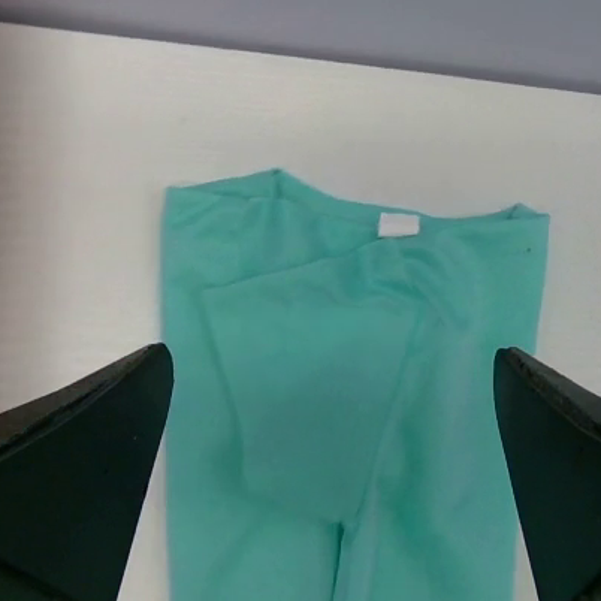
What's the spacing between the jaw tips and the teal cloth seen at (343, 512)? Give it in cm.
Answer: 22.9 cm
